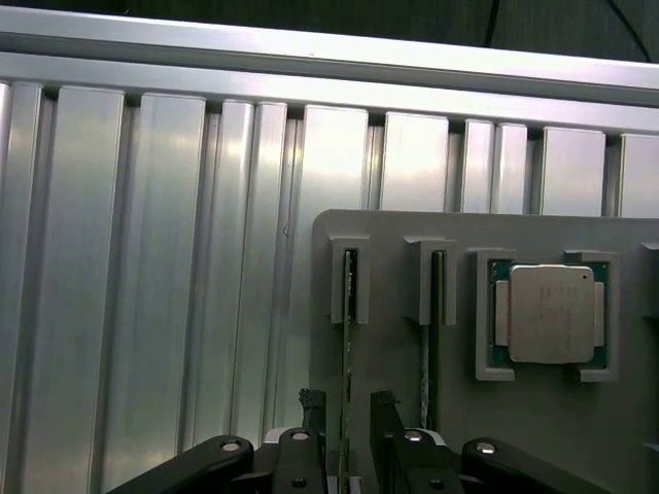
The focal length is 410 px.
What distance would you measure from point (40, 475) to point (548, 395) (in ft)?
0.792

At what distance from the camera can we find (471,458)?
0.097 meters

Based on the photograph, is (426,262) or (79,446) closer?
(426,262)

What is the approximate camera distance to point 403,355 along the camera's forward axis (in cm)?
18.7

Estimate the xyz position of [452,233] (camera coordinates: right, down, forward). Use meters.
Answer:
(0.058, -0.009, 0.191)

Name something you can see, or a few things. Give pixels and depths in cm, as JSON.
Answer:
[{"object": "ram", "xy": [349, 319], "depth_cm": 17.1}, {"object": "grey holder", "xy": [412, 232], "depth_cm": 19.1}, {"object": "ribbed counter", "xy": [154, 257], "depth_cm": 19.4}, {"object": "processor", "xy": [551, 314], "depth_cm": 17.6}]

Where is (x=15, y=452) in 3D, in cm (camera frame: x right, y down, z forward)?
(-14.8, 9.5, 18.9)

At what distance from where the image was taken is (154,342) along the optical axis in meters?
0.193

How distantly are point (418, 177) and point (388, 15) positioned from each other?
105.1 centimetres

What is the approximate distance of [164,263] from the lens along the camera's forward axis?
0.636 feet

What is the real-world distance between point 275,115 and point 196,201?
57 mm

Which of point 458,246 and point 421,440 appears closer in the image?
point 421,440

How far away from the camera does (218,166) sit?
197 millimetres

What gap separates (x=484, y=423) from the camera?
0.187m

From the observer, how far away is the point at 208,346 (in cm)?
19.4

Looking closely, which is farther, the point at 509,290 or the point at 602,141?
the point at 602,141

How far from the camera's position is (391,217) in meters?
0.192

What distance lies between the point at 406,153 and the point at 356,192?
31 millimetres
